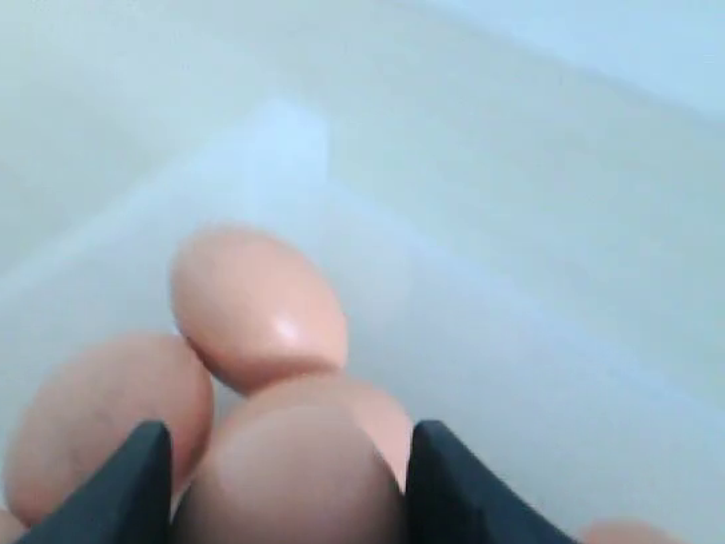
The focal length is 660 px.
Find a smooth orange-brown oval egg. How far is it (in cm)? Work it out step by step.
Location: (290, 531)
Edge pixels: (174, 523), (405, 523)
Apparent span = 405 - 174 = 231 px
Real span ~ 3.7 cm
Depth = focal length * real span / apparent span = 660 * 3.7 / 231 = 10.6 cm
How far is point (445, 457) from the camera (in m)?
0.099
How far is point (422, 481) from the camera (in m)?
0.104
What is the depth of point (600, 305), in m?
0.261
